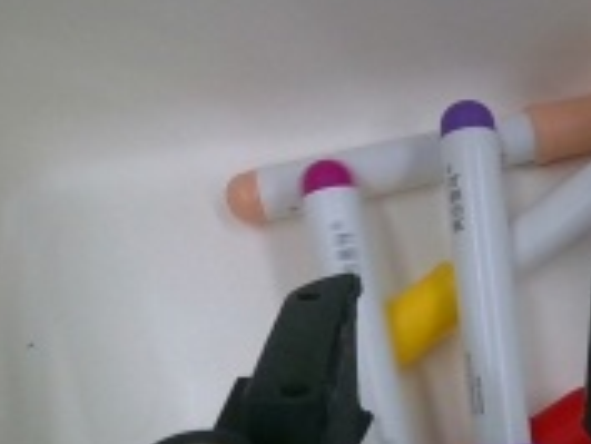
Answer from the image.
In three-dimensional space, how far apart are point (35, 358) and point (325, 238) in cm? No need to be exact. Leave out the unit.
9
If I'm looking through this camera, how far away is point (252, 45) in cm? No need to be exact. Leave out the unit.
19
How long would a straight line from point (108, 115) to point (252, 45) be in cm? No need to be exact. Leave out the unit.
5
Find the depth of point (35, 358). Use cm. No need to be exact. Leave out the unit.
21
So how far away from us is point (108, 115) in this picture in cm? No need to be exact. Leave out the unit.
21
